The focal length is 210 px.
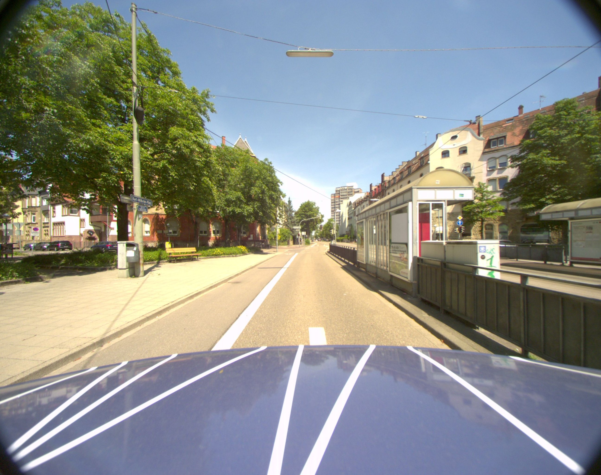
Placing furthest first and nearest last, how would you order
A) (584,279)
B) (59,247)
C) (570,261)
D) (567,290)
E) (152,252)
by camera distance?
1. (59,247)
2. (152,252)
3. (570,261)
4. (584,279)
5. (567,290)

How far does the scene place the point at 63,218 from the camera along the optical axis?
40.9 meters

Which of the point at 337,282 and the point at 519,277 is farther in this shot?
the point at 519,277

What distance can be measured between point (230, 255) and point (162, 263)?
18.2 feet

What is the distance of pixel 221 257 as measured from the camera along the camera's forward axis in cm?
1619

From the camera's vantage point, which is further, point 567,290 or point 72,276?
point 72,276

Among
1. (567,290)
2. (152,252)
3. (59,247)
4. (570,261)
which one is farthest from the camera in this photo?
(59,247)

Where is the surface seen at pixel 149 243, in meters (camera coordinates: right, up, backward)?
(-21.66, -0.46, -30.00)

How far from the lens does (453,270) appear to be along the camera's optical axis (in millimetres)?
3582

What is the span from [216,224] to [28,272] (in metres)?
29.7

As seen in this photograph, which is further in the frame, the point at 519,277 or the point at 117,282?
the point at 519,277

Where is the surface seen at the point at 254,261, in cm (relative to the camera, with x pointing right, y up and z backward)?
(-348, -156, -1558)

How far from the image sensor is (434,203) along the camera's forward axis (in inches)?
188

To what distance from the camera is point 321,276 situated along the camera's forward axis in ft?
30.6

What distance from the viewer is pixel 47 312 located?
458cm

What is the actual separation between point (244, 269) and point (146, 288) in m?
4.93

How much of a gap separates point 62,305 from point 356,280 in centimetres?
838

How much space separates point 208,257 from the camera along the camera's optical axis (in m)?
15.3

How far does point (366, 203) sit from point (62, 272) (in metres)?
79.6

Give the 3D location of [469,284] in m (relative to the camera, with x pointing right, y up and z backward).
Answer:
(2.57, -0.67, -3.23)

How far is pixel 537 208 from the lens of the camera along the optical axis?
2098 centimetres

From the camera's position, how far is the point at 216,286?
24.3ft

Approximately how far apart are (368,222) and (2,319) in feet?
31.8
